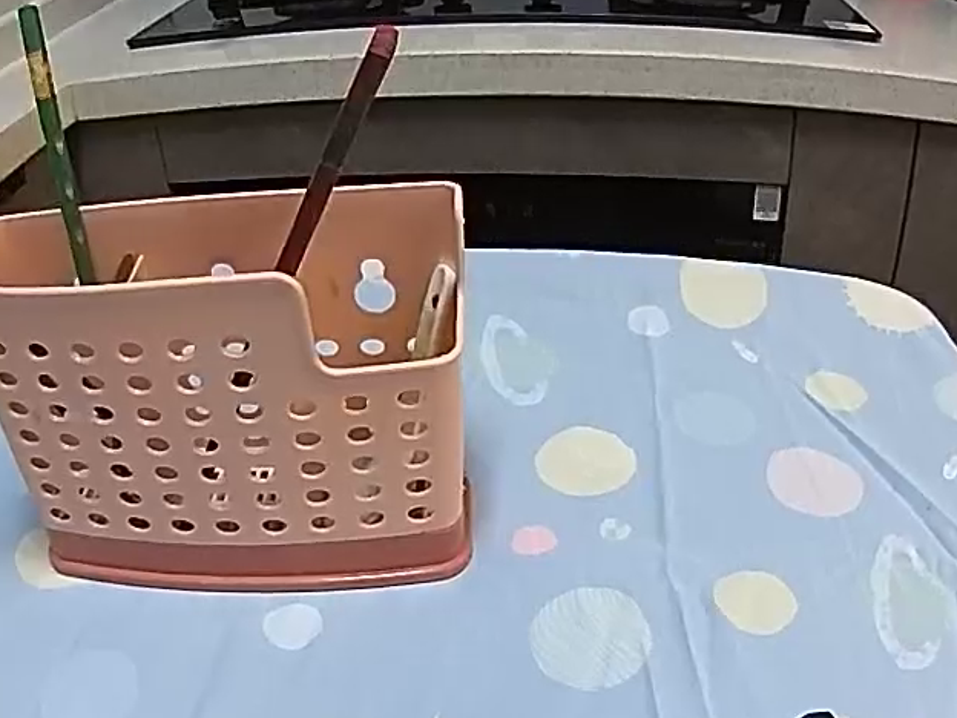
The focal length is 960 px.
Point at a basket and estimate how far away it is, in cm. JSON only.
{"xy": [209, 424], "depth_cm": 33.1}
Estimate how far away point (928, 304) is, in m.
0.81
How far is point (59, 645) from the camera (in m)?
0.37
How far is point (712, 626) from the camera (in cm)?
34.6
